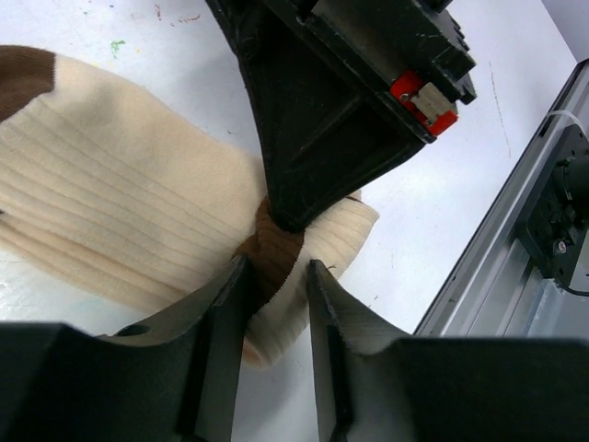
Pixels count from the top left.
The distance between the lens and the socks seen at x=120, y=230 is 5.6 in.
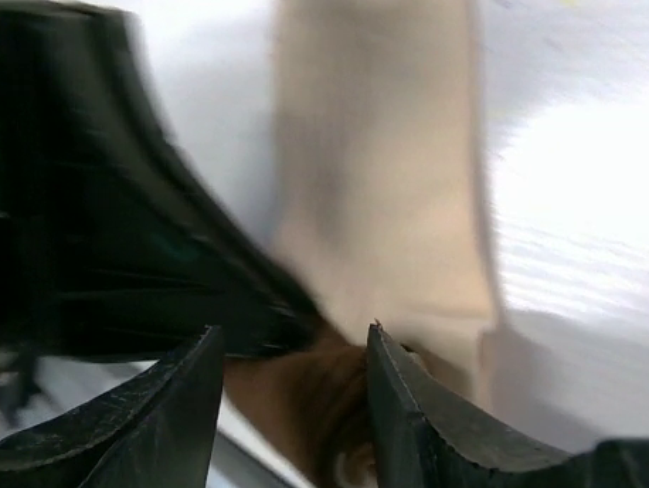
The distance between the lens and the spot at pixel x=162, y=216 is 6.5 in.
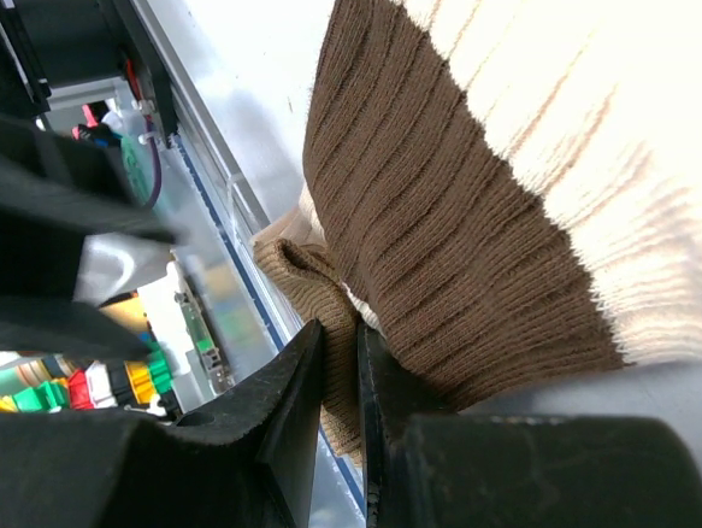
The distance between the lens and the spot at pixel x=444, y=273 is 3.5 in.
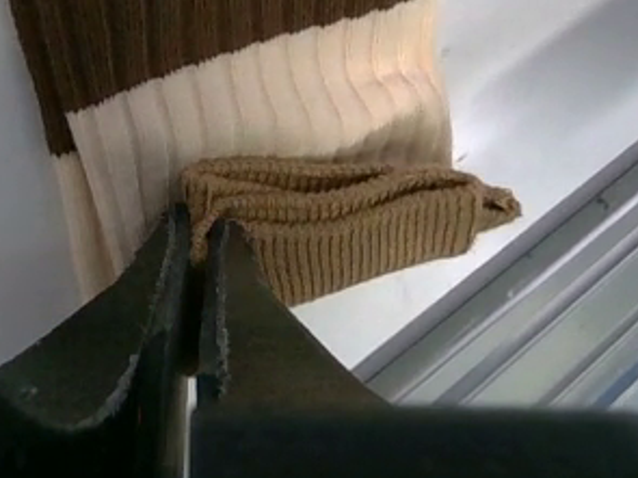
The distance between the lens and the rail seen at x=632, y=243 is 10.1 in.
